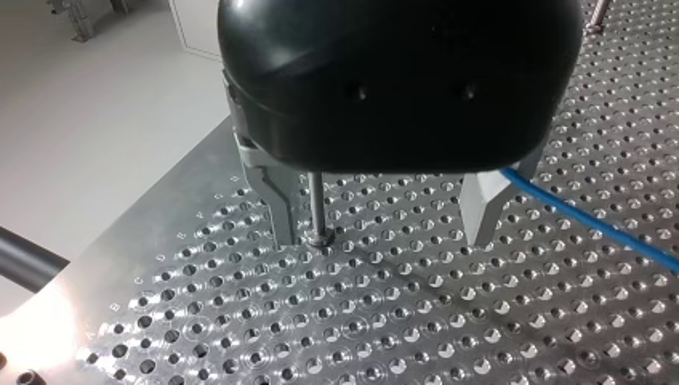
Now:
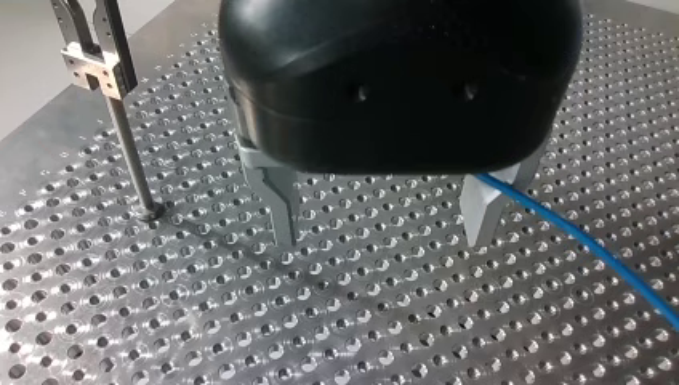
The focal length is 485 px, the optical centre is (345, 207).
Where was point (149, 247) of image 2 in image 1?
[324, 275]
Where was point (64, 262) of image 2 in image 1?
[244, 286]
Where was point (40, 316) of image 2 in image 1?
[225, 342]
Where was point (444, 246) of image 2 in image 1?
[650, 287]
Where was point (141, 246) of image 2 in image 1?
[315, 273]
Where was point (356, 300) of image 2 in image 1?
[554, 347]
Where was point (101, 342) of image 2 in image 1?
[285, 374]
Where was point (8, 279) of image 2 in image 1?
[192, 302]
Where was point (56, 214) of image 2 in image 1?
[232, 237]
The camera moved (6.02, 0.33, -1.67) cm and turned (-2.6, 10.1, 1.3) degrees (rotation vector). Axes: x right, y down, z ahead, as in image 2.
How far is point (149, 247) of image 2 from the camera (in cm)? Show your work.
Match in image 1: (324, 275)
Lens distortion: small
Corrected for the turn = (324, 275) rotated by (2.6, -10.1, -1.3) degrees = (238, 255)
Parallax in x = 238 - 149 = 89 px
Pixels from centre = 238 - 345 = -107 px
Depth = (focal length × move right - pixels from centre × move ahead) / parallax = (485 × 6.02 - (-107) × (-1.67)) / 89 = (2919.7 - 178.69) / 89 = 2741.01 / 89 = 30.8 cm
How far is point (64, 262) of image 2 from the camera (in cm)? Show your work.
Match in image 1: (244, 286)
Lens distortion: small
Corrected for the turn = (244, 286) rotated by (2.6, -10.1, -1.3) degrees = (153, 271)
Parallax in x = 153 - 64 = 89 px
Pixels from centre = 153 - 345 = -192 px
Depth = (focal length × move right - pixels from centre × move ahead) / parallax = (485 × 6.02 - (-192) × (-1.67)) / 89 = (2919.7 - 320.64) / 89 = 2599.06 / 89 = 29.2 cm
